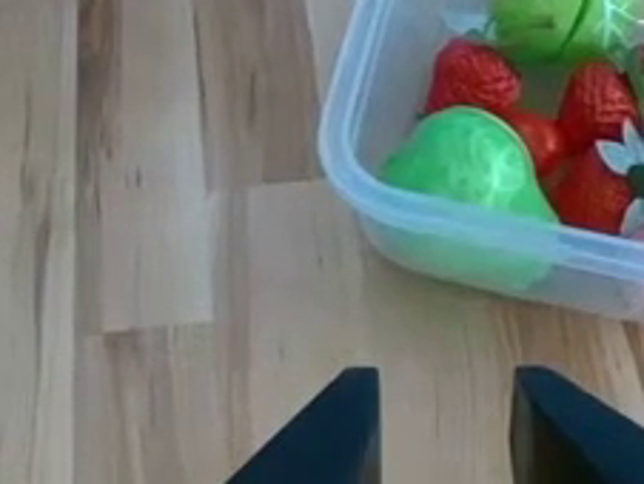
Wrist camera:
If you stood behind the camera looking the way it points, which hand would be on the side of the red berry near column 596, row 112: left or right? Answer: right
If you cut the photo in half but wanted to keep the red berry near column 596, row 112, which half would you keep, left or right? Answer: right
